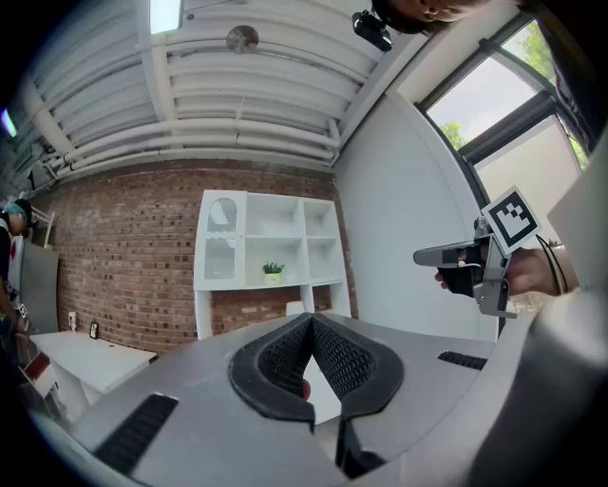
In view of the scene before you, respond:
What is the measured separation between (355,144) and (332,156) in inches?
12.22

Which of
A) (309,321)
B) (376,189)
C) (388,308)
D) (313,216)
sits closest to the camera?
(309,321)

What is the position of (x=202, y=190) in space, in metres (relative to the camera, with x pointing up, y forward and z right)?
(0.482, 1.134, -0.982)

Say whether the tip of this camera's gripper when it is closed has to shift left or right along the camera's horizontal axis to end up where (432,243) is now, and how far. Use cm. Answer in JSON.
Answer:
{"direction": "right", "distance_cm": 79.5}

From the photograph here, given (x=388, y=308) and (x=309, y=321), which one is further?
(x=388, y=308)

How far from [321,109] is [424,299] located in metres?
1.965

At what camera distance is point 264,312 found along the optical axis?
1048 millimetres

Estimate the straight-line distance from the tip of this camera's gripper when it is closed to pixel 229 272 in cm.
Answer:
81.9

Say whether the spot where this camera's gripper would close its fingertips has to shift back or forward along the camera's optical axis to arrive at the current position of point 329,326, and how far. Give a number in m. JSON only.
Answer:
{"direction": "back", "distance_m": 0.024}

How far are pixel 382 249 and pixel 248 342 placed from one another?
126.2cm

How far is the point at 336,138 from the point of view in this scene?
1280 mm

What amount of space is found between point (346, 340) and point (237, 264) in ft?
2.782

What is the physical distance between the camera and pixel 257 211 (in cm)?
118.0

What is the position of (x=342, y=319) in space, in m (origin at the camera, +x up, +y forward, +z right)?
(-0.057, 0.098, 0.026)

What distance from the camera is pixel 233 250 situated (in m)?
0.813

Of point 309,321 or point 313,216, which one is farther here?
point 313,216

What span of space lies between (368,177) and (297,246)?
0.941m

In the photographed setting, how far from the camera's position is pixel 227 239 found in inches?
32.09

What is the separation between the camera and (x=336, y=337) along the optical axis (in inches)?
3.04

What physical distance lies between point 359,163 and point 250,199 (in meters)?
1.141

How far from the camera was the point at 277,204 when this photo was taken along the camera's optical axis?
1.127m

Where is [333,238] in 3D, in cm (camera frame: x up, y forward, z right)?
(2.9, 110.1, 20.4)

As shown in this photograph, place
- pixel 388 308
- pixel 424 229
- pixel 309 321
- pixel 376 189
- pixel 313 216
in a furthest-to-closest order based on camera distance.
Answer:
pixel 313 216, pixel 376 189, pixel 388 308, pixel 424 229, pixel 309 321

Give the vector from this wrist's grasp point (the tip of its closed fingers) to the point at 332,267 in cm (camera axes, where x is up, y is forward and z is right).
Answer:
(-15.9, 105.8, 20.2)

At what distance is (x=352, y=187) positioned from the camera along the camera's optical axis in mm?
1460

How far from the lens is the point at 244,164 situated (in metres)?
1.365
